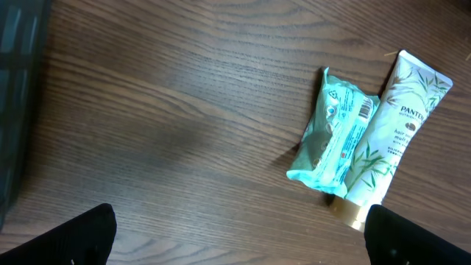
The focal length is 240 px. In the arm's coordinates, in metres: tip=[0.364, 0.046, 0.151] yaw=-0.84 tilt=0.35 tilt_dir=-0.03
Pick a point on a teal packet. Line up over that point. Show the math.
Teal packet: at (346, 107)
Going straight down, the gripper lands at: (198, 134)
Offset right in the image ≈ 0.148 m
Offset up in the image ≈ 0.029 m
Image right, in the arm's axes = (cos(yaw), sin(yaw)) = (cos(-0.84), sin(-0.84)) = (0.667, -0.745)
Image up, in the arm's axes = (-sin(yaw), cos(yaw)) = (0.745, 0.667)
Move = offset right × image right + offset up × image up = 0.148 × (0.667, -0.745) + 0.029 × (0.745, 0.667) = (0.120, -0.091) m
Target = tip + move = (0.364, 0.046) + (0.120, -0.091) = (0.484, -0.045) m
Distance to move = √(0.120² + (-0.091)²) = 0.151 m
Lined up before moving (within 0.02 m)? 0.151 ≥ 0.02, so no
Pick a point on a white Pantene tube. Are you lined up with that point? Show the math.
White Pantene tube: at (417, 87)
Going straight down, the gripper lands at: (198, 134)
Offset right in the image ≈ 0.250 m
Offset up in the image ≈ 0.050 m
Image right, in the arm's axes = (cos(yaw), sin(yaw)) = (cos(-0.84), sin(-0.84)) = (0.667, -0.745)
Image up, in the arm's axes = (-sin(yaw), cos(yaw)) = (0.745, 0.667)
Move = offset right × image right + offset up × image up = 0.250 × (0.667, -0.745) + 0.050 × (0.745, 0.667) = (0.204, -0.153) m
Target = tip + move = (0.364, 0.046) + (0.204, -0.153) = (0.568, -0.107) m
Distance to move = √(0.204² + (-0.153)²) = 0.255 m
Lined up (within 0.02 m)? 0.255 ≥ 0.02, so no
